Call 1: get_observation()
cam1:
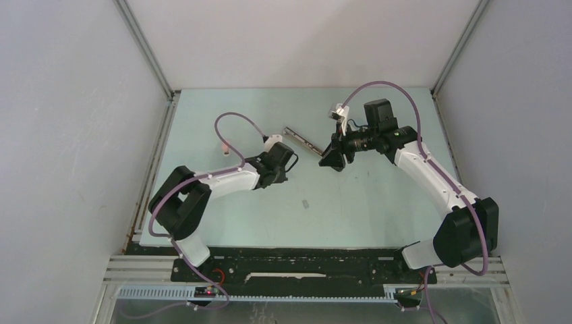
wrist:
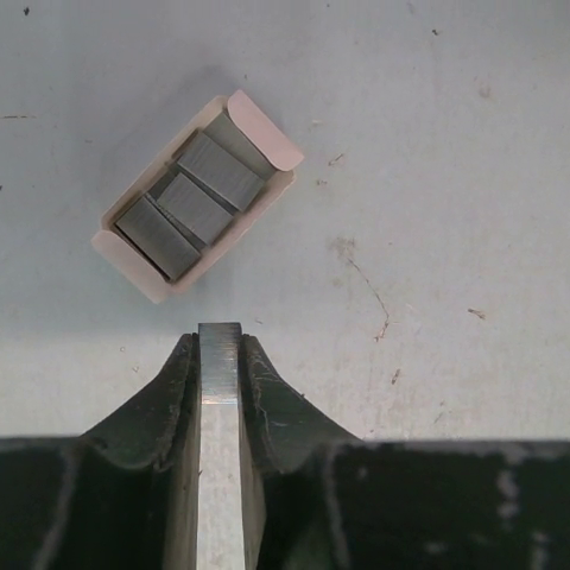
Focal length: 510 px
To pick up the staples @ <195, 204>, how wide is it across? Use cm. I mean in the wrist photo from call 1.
~1.3 centimeters
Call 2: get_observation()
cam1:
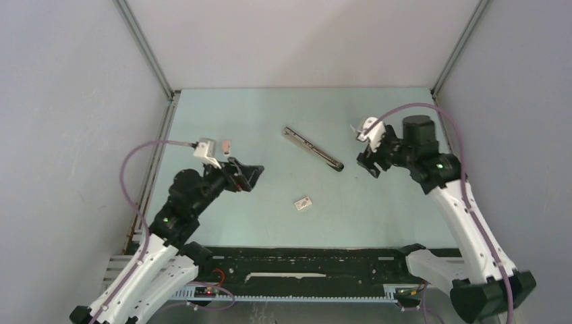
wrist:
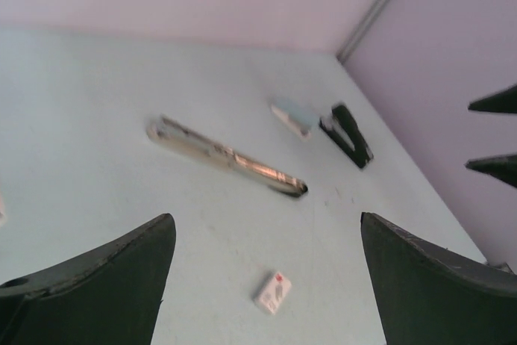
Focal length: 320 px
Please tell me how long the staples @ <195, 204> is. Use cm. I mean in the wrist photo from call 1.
~2.2 centimeters
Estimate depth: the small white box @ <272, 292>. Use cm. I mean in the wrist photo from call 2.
~44.8 centimeters
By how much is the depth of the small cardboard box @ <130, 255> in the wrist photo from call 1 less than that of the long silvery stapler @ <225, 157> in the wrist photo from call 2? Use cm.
37.6 centimeters
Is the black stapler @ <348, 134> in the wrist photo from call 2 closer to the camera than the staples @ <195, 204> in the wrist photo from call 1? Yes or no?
no
